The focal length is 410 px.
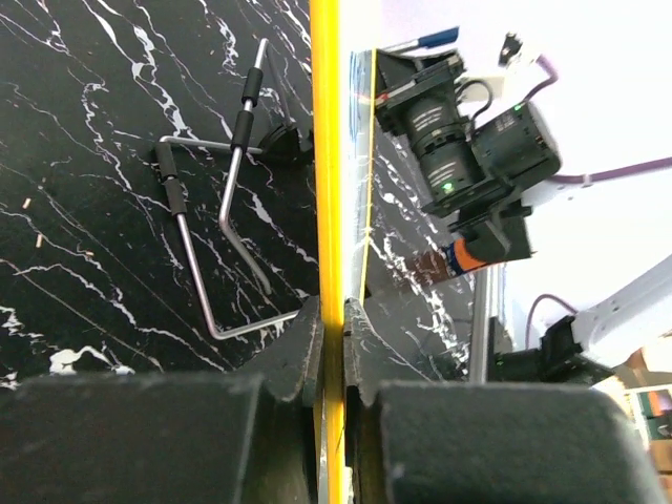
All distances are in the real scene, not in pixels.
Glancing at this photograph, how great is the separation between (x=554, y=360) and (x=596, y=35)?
461 millimetres

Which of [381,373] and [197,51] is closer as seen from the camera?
[381,373]

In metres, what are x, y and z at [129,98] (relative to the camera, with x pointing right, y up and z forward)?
(-0.150, 0.114, 0.292)

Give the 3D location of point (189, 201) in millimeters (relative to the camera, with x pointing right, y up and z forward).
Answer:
(-110, 41, 303)

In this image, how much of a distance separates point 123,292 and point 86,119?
0.117 meters

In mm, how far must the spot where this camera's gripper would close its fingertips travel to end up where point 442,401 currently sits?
112

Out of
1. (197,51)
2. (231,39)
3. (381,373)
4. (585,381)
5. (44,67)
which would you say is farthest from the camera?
(585,381)

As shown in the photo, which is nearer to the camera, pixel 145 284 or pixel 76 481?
pixel 76 481

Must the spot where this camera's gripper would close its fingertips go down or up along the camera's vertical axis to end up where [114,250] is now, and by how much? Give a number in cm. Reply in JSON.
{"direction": "up", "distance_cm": 2.3}

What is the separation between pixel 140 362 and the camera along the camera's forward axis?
0.236 meters

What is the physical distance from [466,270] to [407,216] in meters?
0.141

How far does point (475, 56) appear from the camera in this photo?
0.628 metres

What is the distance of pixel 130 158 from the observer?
0.276m

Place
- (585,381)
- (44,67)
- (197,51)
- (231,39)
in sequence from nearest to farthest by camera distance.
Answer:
(44,67) < (197,51) < (231,39) < (585,381)

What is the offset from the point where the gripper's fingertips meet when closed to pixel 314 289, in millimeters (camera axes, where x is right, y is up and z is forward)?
(-19, -11, 226)

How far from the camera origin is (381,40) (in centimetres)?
64.4

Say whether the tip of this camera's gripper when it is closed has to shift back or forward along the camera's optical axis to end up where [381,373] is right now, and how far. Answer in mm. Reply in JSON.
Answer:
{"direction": "back", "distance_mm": 68}

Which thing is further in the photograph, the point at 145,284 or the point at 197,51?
the point at 197,51

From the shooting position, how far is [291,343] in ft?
0.322

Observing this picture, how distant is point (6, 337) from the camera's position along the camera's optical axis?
19.4 cm

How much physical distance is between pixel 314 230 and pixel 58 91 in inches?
8.97

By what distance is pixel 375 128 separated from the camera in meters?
0.595

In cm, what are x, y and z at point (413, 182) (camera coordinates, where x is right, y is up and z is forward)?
(11.7, 11.4, 63.4)

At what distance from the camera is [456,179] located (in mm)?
391

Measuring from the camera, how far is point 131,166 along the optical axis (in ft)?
0.902

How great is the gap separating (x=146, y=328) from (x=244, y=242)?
0.353ft
